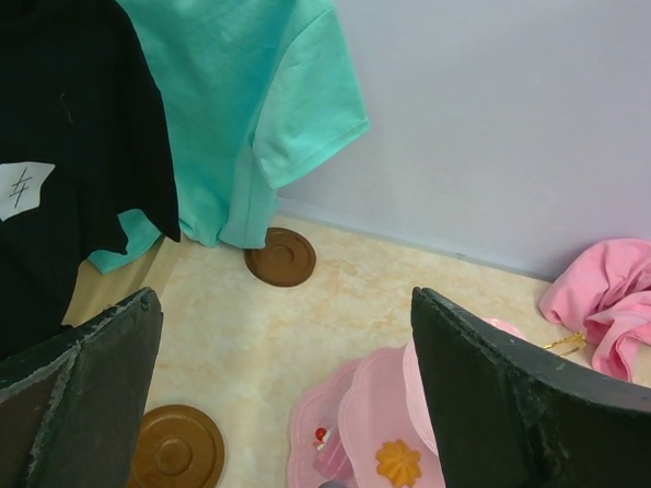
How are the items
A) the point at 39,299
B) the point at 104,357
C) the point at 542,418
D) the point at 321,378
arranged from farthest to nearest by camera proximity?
the point at 321,378 → the point at 39,299 → the point at 104,357 → the point at 542,418

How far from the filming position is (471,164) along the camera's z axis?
29.15 inches

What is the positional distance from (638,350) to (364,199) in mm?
490

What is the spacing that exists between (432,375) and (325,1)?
1.177 ft

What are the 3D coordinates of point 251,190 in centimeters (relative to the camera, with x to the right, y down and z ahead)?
(-9.3, -6.5, 57.8)

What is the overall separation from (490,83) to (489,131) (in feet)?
0.24

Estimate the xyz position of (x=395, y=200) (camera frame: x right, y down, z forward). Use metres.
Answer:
(0.114, -0.072, 0.799)

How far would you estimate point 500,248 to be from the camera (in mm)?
853

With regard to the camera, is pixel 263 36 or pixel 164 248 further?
pixel 164 248

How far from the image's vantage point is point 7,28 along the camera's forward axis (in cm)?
29.2

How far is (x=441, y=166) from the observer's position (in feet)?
2.45

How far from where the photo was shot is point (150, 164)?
473 millimetres

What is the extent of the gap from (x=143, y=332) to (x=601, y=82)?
2.280 ft

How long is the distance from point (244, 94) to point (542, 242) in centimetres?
58.4

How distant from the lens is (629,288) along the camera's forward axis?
0.78 m

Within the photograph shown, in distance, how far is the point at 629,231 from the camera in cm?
80.1

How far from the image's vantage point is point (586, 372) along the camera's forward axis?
0.291 ft

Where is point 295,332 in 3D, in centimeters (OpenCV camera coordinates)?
(-4.2, 12.0, 64.4)

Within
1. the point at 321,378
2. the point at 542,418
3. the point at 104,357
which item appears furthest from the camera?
the point at 321,378

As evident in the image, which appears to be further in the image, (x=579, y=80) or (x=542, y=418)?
(x=579, y=80)

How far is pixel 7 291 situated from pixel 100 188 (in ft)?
0.42

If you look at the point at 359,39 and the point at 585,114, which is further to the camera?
the point at 585,114

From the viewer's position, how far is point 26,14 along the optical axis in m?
0.30
